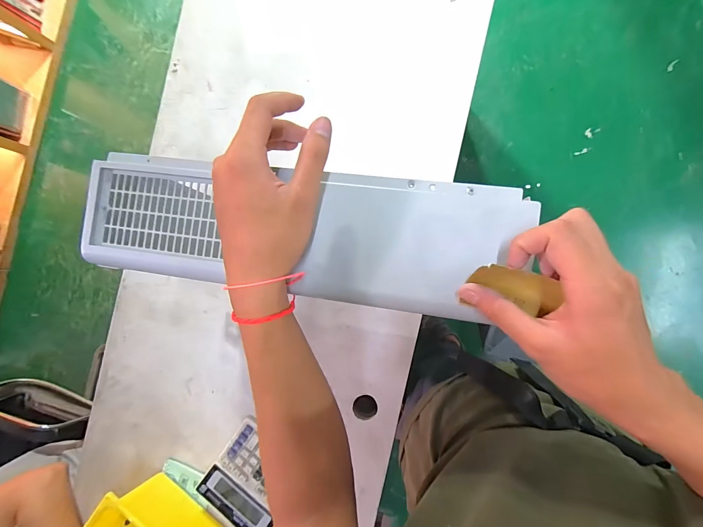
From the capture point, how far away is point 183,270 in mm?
307

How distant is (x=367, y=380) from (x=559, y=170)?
124.4cm

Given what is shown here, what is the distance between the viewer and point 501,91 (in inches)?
52.83

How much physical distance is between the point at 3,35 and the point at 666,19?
9.560ft

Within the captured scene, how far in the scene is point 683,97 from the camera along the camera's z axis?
3.979ft

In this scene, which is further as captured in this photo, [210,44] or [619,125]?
[619,125]

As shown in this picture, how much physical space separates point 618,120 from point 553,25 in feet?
1.59

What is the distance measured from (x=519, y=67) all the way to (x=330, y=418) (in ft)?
5.18

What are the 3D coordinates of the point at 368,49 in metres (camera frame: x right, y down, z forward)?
(0.032, -0.407, 0.613)

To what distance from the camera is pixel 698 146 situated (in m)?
1.21

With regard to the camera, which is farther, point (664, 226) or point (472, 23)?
point (664, 226)

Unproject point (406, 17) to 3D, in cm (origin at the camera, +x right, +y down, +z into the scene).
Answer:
(10.4, -46.5, 60.7)

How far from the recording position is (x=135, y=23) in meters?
1.61

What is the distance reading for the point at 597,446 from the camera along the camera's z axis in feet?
1.03

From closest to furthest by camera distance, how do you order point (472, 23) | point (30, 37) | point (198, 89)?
point (472, 23)
point (198, 89)
point (30, 37)

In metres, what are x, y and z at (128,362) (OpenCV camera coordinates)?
(-0.454, 0.202, 0.654)

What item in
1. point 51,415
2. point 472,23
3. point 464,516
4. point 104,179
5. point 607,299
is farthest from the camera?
point 51,415

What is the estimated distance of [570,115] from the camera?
4.273 ft

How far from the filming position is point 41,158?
1.61m

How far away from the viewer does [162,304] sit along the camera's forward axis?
2.173 feet

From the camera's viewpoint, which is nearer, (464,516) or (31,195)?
(464,516)

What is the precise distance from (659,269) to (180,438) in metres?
1.68

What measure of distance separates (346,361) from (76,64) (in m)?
2.23
